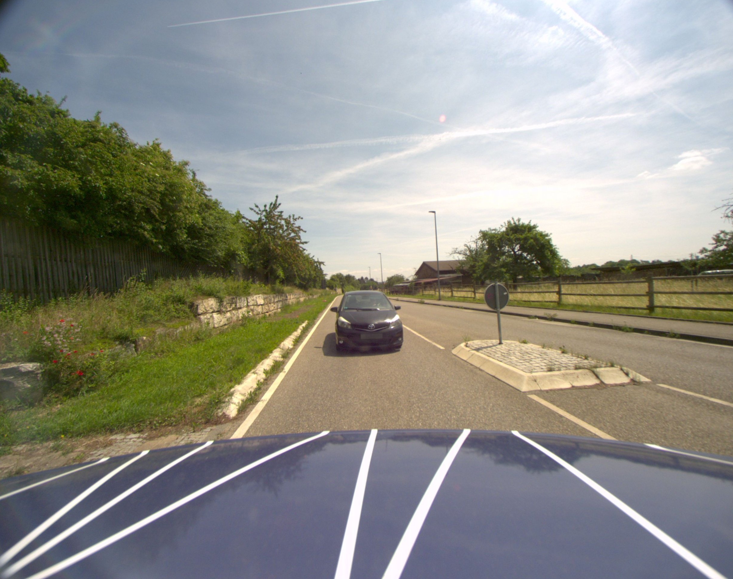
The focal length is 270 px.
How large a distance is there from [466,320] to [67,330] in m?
12.7

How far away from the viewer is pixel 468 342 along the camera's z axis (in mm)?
7966

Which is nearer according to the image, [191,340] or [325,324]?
[191,340]

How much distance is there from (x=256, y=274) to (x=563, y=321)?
19753 millimetres

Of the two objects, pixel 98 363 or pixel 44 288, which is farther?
pixel 44 288

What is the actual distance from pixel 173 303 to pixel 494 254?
29664mm

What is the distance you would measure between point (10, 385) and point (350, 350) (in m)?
4.96

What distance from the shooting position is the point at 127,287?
24.8 feet

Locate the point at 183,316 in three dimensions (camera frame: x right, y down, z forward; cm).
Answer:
(-533, 78, 818)

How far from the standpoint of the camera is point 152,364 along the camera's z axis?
19.0ft

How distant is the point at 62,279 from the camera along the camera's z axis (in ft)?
21.6

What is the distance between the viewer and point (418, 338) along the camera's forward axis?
8.85 meters

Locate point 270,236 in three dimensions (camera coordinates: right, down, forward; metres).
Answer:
(-6.94, -3.87, 20.26)

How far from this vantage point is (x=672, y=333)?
287 inches

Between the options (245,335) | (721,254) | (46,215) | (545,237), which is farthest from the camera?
(545,237)

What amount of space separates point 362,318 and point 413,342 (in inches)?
86.7

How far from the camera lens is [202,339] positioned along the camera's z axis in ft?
26.2

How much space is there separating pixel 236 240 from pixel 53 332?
399 inches

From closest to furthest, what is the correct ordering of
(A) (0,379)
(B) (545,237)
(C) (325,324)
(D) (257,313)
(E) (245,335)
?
(A) (0,379) → (E) (245,335) → (C) (325,324) → (D) (257,313) → (B) (545,237)

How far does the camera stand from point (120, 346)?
5.44 meters

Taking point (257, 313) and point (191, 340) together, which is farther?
point (257, 313)

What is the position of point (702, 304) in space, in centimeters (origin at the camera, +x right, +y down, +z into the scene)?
(1254, 56, 976)

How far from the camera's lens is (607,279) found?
33.6m
